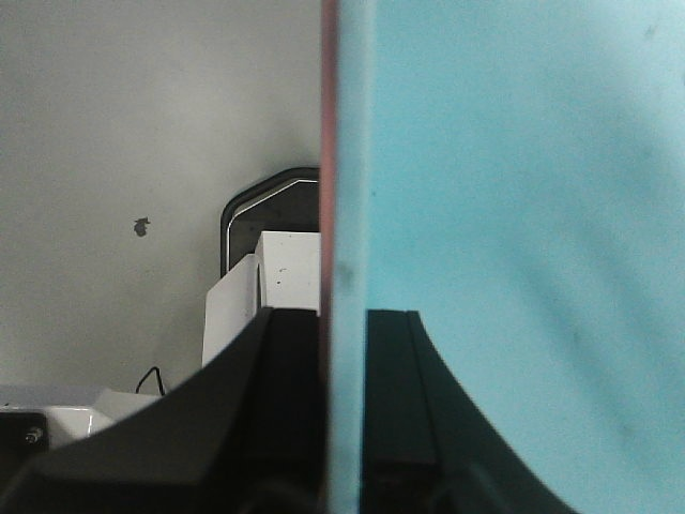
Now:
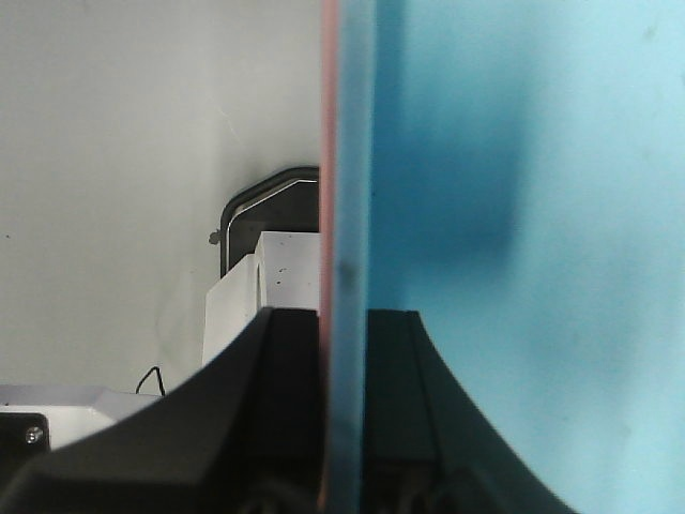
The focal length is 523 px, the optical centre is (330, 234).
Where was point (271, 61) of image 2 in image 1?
[271, 63]
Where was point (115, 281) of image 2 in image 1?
[115, 281]
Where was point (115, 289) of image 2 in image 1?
[115, 289]
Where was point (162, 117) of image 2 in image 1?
[162, 118]
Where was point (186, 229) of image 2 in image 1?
[186, 230]
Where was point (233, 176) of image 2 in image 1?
[233, 177]
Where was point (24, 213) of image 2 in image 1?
[25, 214]
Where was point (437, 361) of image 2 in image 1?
on the gripper
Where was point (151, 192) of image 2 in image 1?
[151, 193]
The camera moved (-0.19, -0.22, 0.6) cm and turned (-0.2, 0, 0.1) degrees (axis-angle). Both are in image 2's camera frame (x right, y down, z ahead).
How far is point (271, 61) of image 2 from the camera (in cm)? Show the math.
In image 1: (271, 63)
Lens distortion: small
Corrected for the turn = (271, 63) rotated by (0.2, 0, -0.1) degrees = (271, 61)
Parallax in x = 271 - 271 = 0 px, too small to triangulate
Depth: about 108.8 cm
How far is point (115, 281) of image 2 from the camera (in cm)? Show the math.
In image 1: (115, 281)
Lens distortion: small
Corrected for the turn = (115, 281) rotated by (0.2, 0, -0.1) degrees = (115, 280)
Parallax in y = 280 - 281 = -1 px, too small to triangulate
Depth: about 97.7 cm
